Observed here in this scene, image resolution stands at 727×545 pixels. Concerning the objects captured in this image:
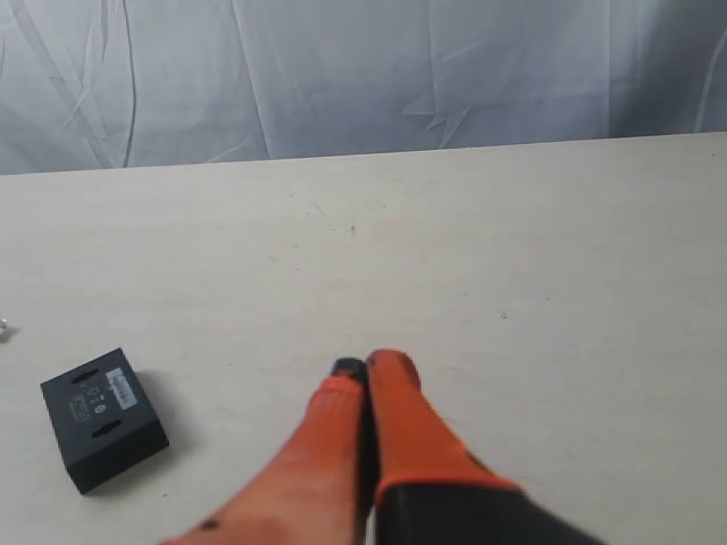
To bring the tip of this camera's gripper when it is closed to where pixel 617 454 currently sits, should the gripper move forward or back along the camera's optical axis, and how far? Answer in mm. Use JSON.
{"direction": "forward", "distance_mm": 185}

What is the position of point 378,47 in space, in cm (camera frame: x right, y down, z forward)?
(2.2, -26.5, 74.0)

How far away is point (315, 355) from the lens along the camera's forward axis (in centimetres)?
39.6

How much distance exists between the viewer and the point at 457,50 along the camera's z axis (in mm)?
730

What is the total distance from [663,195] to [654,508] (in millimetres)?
341

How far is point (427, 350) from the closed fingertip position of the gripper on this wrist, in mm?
274

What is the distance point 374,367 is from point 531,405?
25.9cm

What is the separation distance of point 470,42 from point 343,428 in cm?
71.4

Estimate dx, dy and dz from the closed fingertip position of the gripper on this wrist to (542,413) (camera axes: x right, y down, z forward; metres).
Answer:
(0.105, 0.064, 0.213)

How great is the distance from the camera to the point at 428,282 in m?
0.46

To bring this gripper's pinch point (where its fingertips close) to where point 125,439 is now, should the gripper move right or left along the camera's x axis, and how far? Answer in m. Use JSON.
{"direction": "left", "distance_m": 0.136}

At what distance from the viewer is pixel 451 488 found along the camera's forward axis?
7.0 centimetres

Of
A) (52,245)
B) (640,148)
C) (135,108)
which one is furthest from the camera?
(135,108)

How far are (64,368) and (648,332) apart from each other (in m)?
0.41

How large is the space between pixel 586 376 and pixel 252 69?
612 mm

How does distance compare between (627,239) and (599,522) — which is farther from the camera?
(627,239)

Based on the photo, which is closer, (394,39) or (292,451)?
(292,451)

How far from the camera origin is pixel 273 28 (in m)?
0.74

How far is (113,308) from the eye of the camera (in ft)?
1.55

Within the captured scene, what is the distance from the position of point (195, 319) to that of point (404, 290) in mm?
168

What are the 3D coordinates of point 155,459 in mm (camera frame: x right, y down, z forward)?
(-123, 125, 335)

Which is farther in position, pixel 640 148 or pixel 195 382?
pixel 640 148

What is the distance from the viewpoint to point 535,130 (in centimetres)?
77.3

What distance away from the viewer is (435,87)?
2.492 feet

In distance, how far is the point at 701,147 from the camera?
0.61 metres

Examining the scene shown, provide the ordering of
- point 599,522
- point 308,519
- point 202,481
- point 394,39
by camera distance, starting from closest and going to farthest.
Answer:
point 308,519
point 599,522
point 202,481
point 394,39

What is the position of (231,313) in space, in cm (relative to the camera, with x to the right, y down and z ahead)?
(-10.5, 5.3, 44.9)
